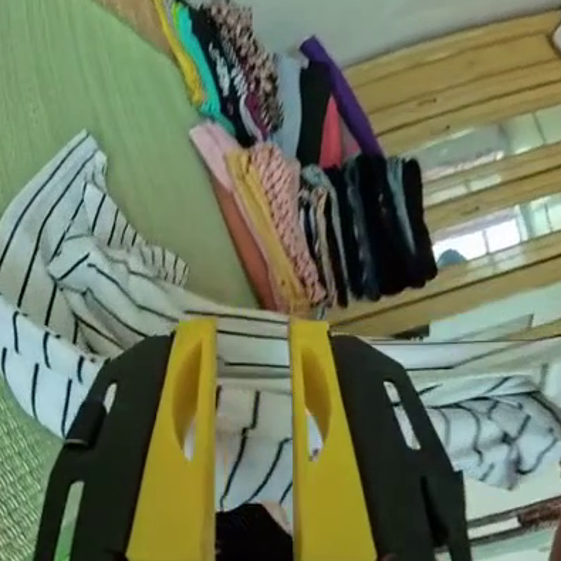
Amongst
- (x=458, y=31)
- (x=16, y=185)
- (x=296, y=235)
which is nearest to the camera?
(x=16, y=185)

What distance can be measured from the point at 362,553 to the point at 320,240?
1.133m

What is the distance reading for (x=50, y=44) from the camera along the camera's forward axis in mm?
421

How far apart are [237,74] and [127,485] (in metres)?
0.959

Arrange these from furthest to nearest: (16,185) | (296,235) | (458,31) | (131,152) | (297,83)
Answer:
1. (458,31)
2. (297,83)
3. (296,235)
4. (131,152)
5. (16,185)

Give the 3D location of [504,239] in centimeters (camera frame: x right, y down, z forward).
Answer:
(96.6, -20.1, 159.1)

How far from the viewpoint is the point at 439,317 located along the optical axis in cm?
166.8

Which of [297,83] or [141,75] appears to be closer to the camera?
[141,75]

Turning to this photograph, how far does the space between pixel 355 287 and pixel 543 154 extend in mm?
1107

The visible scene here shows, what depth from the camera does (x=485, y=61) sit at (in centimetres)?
151.0

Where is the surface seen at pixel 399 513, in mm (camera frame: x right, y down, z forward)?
(23, 43, 65)

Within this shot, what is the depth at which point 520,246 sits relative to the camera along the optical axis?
5.153ft

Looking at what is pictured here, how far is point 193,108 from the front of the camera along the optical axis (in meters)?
0.859

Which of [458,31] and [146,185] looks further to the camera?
[458,31]

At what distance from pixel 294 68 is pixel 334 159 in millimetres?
318

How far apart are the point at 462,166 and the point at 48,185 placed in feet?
5.401

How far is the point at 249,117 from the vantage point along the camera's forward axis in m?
0.958

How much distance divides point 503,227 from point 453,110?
539 millimetres

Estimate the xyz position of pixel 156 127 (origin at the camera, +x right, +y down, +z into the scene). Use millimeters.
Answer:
(-206, -267, 647)

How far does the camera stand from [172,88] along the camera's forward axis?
2.564 feet

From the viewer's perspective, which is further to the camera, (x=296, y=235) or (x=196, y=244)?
(x=296, y=235)

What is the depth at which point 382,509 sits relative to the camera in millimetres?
66

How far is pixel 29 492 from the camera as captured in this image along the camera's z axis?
0.670ft
